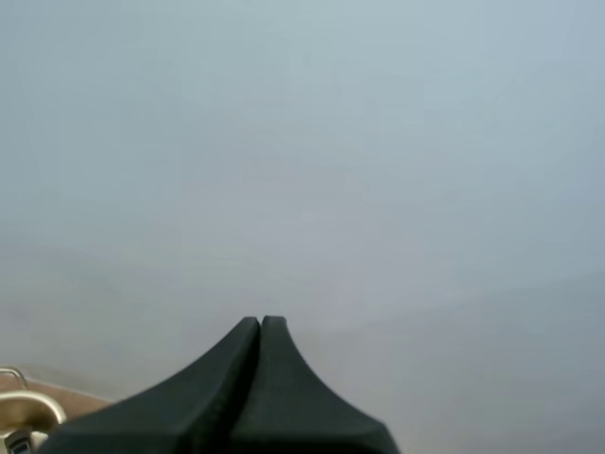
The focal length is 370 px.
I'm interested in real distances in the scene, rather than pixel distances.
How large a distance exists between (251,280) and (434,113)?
0.225 m

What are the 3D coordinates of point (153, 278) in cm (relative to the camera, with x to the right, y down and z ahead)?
(-16.0, 5.1, 38.7)

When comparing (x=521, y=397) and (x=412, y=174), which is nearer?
(x=412, y=174)

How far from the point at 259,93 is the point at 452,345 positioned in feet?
1.012

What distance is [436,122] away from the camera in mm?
259

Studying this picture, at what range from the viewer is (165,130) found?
0.957ft

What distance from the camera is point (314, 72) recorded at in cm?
25.4

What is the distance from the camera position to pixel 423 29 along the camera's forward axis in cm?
23.1

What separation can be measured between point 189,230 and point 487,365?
13.28 inches

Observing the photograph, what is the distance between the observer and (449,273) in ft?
1.075

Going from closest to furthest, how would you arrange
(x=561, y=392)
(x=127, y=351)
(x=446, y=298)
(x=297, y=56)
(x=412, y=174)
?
(x=297, y=56) < (x=412, y=174) < (x=446, y=298) < (x=561, y=392) < (x=127, y=351)

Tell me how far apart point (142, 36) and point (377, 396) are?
0.440m

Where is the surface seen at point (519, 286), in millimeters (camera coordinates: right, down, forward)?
(191, 49, 324)

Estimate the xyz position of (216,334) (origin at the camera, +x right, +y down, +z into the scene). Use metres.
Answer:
(-0.103, 0.120, 0.425)

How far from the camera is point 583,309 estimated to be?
0.328 m

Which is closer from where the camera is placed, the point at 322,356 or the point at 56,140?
the point at 56,140

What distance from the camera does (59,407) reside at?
50.2 centimetres

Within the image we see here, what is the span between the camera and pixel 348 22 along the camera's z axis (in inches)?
9.24

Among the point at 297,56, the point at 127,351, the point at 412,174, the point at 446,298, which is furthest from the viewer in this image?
the point at 127,351

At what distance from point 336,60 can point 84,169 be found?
23.8 cm

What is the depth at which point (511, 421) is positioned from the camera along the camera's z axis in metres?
0.437

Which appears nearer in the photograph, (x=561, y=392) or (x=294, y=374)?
(x=294, y=374)

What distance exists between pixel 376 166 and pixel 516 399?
1.084 feet
